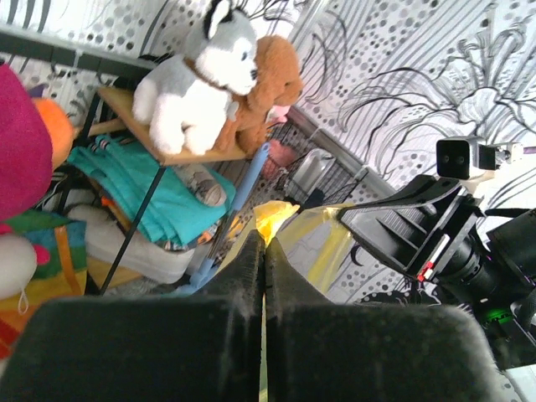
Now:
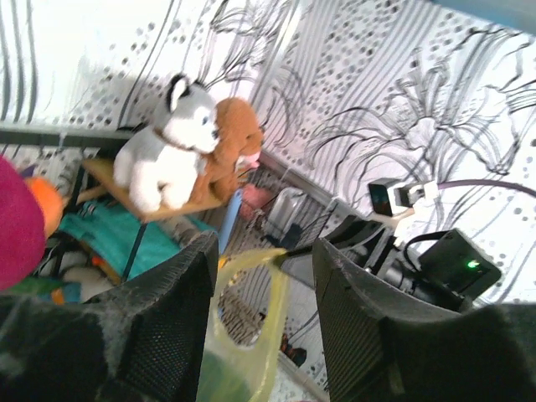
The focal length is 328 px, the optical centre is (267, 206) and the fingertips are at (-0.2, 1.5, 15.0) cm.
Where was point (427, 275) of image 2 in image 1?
[498, 254]
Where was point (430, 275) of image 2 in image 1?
[502, 253]
